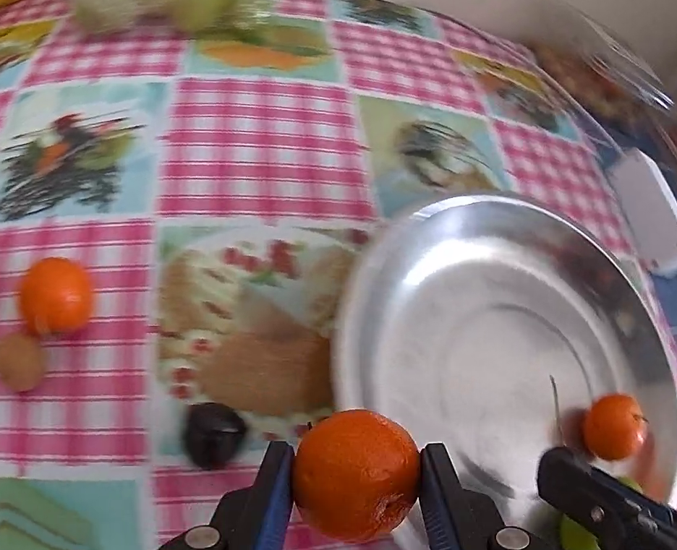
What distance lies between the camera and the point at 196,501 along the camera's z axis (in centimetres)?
15.6

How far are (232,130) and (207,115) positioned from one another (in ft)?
0.069

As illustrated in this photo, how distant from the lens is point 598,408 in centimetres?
20.7

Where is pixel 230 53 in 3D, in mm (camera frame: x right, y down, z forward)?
(-80, -167, 296)

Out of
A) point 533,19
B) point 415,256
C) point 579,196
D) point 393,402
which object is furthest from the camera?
point 533,19

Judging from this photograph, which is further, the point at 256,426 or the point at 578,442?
the point at 578,442

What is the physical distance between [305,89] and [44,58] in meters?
0.207

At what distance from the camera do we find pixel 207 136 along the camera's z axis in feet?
0.823

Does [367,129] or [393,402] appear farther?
[367,129]

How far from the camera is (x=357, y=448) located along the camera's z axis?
10.4 centimetres

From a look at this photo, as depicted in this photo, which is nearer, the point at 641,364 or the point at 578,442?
the point at 578,442

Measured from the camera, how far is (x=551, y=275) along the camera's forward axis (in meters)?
0.265

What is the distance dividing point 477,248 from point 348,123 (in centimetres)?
11.9

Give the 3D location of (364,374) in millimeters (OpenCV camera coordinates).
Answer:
(11, 43, 186)

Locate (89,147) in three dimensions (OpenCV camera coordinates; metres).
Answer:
(-0.147, -0.081, 0.228)

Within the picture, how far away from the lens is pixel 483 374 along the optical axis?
0.221m

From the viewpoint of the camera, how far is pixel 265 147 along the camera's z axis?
0.848 ft

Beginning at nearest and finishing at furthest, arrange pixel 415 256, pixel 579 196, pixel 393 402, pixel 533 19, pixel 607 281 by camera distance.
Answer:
pixel 393 402, pixel 415 256, pixel 607 281, pixel 579 196, pixel 533 19

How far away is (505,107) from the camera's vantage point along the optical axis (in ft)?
1.176

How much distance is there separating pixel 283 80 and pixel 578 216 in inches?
9.73

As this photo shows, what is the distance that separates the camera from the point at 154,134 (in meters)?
0.243

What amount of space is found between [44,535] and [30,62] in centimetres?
31.8

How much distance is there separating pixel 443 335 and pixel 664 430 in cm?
16.2
